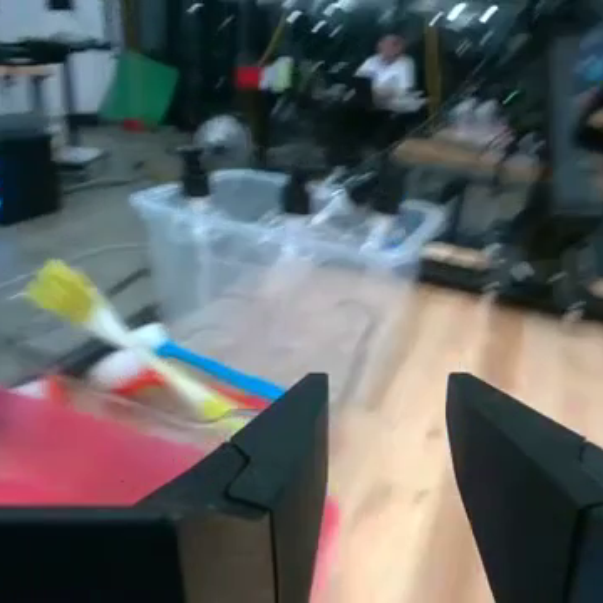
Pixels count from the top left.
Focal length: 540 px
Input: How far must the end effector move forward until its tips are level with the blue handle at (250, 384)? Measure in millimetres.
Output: 298 millimetres
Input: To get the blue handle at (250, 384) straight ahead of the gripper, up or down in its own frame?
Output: down
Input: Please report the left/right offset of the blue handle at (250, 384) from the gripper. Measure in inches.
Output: left by 3.4 inches
